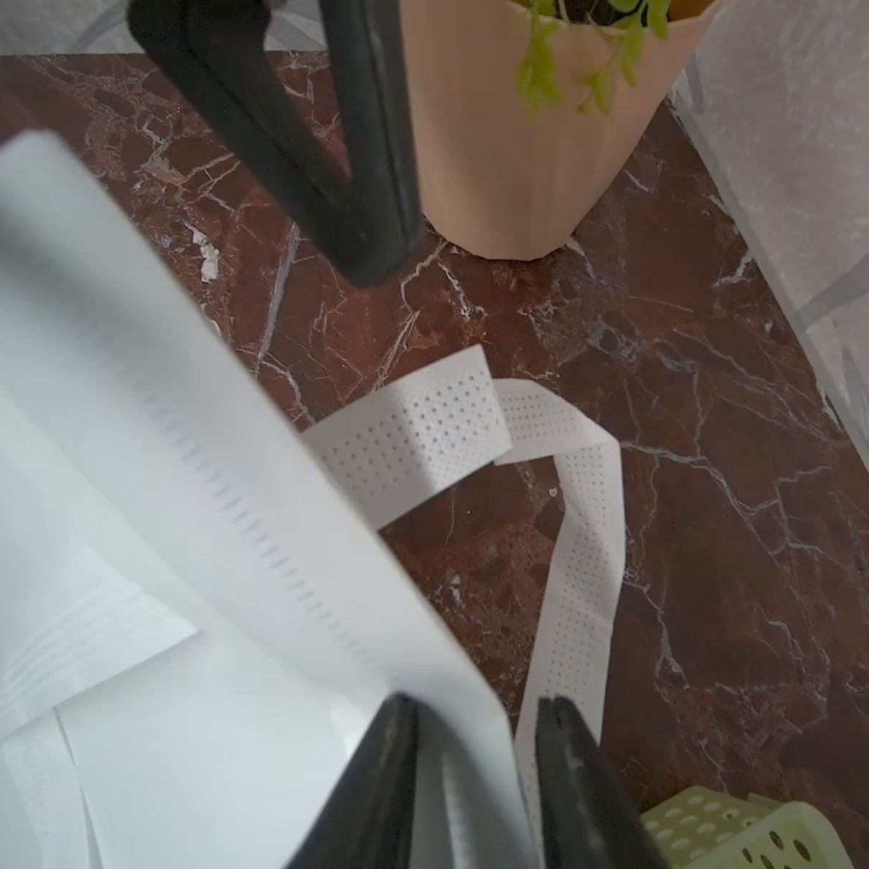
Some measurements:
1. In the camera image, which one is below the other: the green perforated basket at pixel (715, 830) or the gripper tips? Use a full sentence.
In the camera image, the green perforated basket at pixel (715, 830) is below the gripper tips.
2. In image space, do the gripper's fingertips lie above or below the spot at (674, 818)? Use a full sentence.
The gripper's fingertips appear above the spot at (674, 818) in the photo.
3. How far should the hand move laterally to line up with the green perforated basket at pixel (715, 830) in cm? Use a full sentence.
The horizontal offset in the image from the tool tip to the green perforated basket is 11.2 centimetres to the right.
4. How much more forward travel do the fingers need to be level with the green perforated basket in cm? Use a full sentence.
The fingertips would draw even with the green perforated basket after a forward move of 6.7 centimetres.
